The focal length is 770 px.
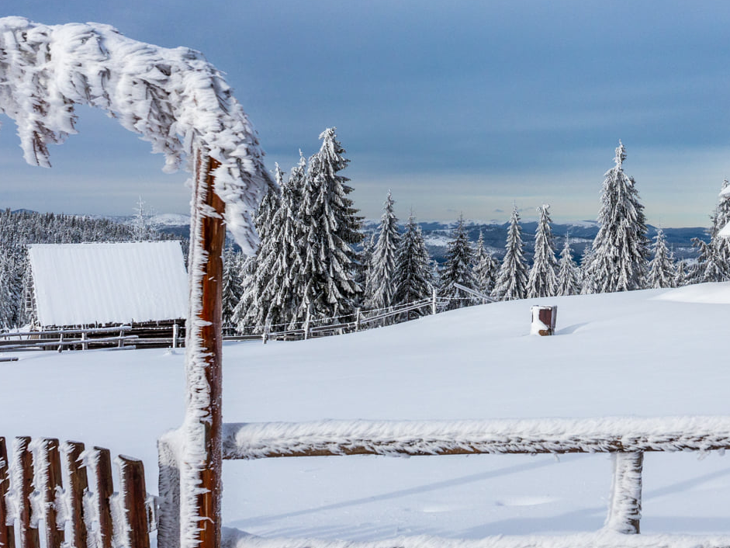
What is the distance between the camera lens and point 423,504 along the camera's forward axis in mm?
6395

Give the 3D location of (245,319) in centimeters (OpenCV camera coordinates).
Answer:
(-591, 225, 4282)

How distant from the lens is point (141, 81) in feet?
12.8

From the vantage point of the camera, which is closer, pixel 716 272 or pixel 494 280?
pixel 716 272

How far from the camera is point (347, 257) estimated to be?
41270 millimetres

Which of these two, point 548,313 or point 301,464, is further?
point 548,313

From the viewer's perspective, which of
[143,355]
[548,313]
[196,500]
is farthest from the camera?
[143,355]

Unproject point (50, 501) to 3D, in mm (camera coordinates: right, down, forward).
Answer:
(-1407, 1034, 4041)

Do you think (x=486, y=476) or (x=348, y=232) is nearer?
(x=486, y=476)

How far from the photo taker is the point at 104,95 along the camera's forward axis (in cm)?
400

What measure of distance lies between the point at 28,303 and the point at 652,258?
57.1 meters

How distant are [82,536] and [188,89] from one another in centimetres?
215

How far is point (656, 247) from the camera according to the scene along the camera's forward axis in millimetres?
51612

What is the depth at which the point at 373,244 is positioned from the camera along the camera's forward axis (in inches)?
2061

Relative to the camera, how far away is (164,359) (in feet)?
71.4

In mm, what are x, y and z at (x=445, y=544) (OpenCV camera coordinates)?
(395, 1251, 3684)

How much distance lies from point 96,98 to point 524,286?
55.0m

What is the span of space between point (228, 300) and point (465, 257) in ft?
54.7

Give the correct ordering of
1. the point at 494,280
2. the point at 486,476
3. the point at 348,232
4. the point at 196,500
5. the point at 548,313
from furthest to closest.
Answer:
the point at 494,280 > the point at 348,232 > the point at 548,313 > the point at 486,476 > the point at 196,500

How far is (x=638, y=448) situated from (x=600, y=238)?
46110 millimetres

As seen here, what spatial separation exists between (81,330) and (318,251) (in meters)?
11.0

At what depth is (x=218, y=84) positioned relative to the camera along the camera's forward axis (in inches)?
152

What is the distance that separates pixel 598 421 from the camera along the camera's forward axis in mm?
3462
